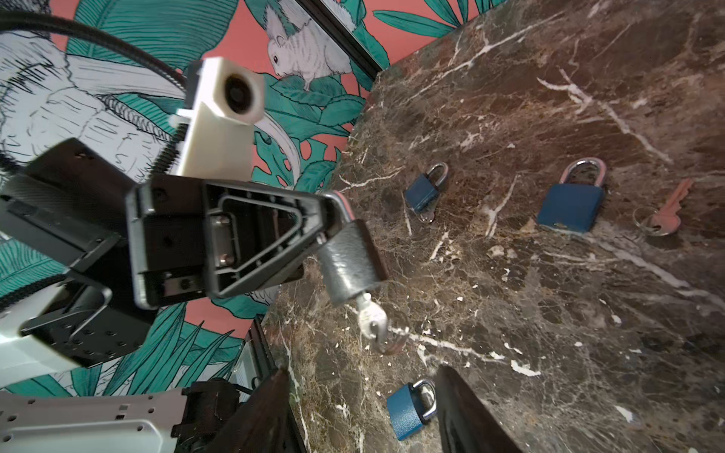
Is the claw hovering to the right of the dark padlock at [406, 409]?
no
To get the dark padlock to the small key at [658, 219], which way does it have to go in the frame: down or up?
up
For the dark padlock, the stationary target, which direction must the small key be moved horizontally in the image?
left
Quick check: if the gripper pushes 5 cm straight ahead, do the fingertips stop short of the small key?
yes
